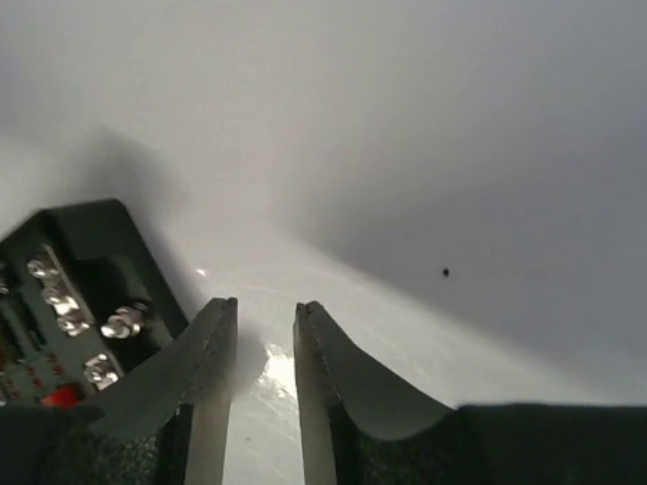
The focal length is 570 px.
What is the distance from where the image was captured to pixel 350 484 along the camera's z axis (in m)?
0.05

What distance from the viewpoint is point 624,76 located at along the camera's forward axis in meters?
0.14

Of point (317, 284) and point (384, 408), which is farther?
point (317, 284)

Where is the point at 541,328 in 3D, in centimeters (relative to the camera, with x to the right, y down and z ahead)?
(5.8, 2.3, 15.6)

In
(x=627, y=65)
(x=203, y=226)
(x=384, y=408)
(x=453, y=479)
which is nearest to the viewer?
(x=453, y=479)

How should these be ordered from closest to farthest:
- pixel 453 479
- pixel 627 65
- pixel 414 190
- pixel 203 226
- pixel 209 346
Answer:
pixel 453 479 < pixel 209 346 < pixel 627 65 < pixel 414 190 < pixel 203 226

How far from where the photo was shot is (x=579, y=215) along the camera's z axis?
0.489 ft

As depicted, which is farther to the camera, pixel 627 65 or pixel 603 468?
pixel 627 65

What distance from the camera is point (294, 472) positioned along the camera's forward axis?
0.19m

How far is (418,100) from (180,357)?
0.10 m

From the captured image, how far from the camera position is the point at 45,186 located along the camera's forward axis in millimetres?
204

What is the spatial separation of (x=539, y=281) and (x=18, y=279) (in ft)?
0.52

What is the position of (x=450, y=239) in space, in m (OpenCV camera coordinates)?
(0.035, -0.001, 0.160)

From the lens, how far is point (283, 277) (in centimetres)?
17.8

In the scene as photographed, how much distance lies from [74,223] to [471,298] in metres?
0.12

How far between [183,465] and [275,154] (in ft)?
0.36

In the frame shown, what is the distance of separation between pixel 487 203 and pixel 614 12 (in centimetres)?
5.3

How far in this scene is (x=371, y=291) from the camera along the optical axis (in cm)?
17.0

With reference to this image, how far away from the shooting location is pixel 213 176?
180 millimetres

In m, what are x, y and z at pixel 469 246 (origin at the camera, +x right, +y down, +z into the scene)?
(0.039, 0.001, 0.159)

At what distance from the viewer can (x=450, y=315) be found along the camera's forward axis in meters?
0.16

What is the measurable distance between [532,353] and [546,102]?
0.07 metres

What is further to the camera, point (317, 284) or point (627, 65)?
point (317, 284)
